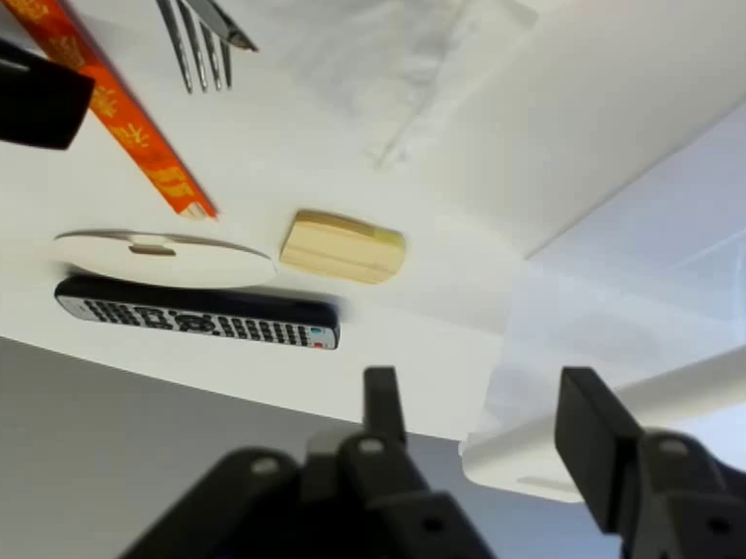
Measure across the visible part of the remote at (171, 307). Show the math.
Real span ≈ 20.1 cm
Edge pixels: (54, 295), (339, 326)
Span in the image = sqrt((339 - 54)^2 + (326 - 295)^2) = 287 px
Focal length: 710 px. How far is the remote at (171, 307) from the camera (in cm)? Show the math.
Distance = focal length * real span / span in the image = 710 * 20.1 / 287 = 49.7 cm
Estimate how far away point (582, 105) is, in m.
0.27
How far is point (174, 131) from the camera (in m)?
0.32
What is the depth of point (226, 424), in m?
1.05
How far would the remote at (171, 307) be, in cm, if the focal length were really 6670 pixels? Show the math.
Distance = focal length * real span / span in the image = 6670 * 20.1 / 287 = 467.1 cm
